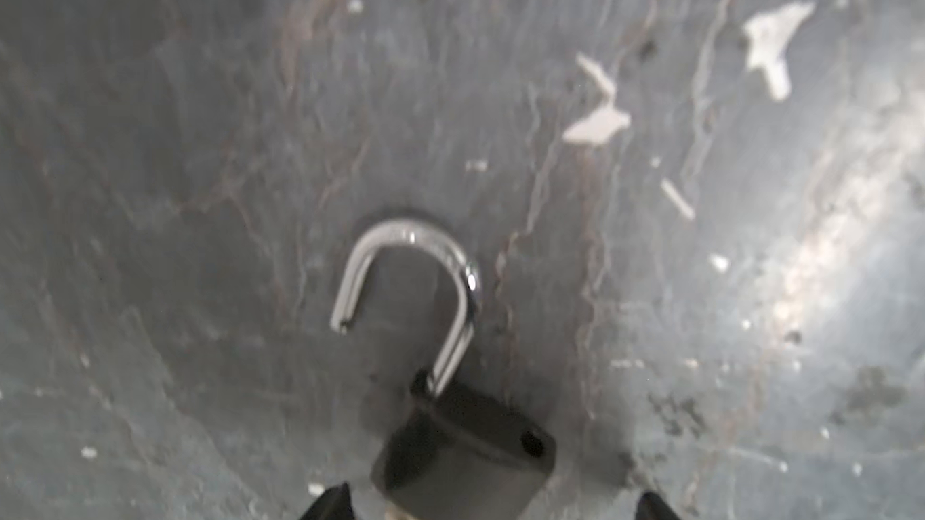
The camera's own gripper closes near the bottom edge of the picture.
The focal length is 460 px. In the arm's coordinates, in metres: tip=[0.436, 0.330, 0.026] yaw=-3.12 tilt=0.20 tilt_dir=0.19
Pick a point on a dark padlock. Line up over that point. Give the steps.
Dark padlock: pixel (463, 464)
Going straight down, the gripper lands at: (487, 513)
Offset right in the image: about -0.005 m
Offset up in the image: about 0.013 m
Image right, in the arm's axes = (cos(yaw), sin(yaw)) = (cos(-3.12), sin(-3.12)) = (-1.000, -0.022)
Image up, in the arm's axes = (-sin(yaw), cos(yaw)) = (0.022, -1.000)
Move = offset right * image right + offset up * image up = -0.005 * (-1.000, -0.022) + 0.013 * (0.022, -1.000) = (0.005, -0.013) m
New position = tip + move = (0.436, 0.330) + (0.005, -0.013) = (0.441, 0.317) m
Distance to move = sqrt(0.005^2 + (-0.013)^2) = 0.014 m
Already lined up (within 0.02 m)? 0.014 < 0.02, so yes
